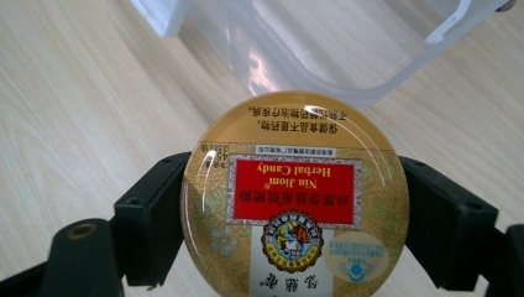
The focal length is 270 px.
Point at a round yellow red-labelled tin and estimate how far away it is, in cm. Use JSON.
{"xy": [295, 202], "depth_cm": 7.0}
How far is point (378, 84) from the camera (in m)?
0.249
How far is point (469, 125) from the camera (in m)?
0.244
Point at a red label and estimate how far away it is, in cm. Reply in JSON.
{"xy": [278, 186], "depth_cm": 7.0}
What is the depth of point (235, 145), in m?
0.072
